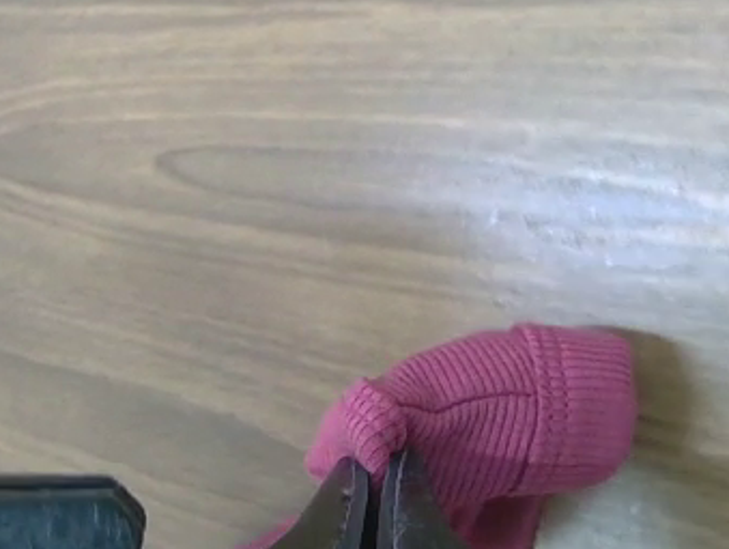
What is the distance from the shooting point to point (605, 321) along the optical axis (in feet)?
0.57

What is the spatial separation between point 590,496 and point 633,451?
0.046 ft

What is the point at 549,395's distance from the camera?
5.80 inches

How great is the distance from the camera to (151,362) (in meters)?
0.26

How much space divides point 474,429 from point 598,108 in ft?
0.24

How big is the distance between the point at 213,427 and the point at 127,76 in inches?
4.16

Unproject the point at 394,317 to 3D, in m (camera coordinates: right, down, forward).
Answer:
(0.007, 0.011, 0.203)

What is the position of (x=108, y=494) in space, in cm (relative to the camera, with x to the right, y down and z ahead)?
(-4.6, 4.0, 15.3)

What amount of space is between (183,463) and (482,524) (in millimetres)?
113

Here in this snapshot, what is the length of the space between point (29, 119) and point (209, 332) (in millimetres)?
105

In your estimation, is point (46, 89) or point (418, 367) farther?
point (46, 89)

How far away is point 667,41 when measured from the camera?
165 mm

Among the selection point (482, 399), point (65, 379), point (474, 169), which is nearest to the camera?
point (482, 399)

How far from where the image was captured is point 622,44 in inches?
6.72

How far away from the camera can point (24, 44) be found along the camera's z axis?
11.40 inches

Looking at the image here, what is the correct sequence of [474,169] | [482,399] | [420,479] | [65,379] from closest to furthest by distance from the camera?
[420,479] < [482,399] < [474,169] < [65,379]

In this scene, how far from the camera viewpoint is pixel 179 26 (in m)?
0.25

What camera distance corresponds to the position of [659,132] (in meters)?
0.17

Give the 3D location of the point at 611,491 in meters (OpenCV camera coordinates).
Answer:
(0.051, 0.045, 0.171)

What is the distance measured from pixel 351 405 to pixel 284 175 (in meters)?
0.10

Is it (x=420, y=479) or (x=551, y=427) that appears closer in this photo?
(x=420, y=479)

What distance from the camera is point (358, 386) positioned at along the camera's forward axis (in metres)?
0.15

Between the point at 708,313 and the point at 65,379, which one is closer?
the point at 708,313
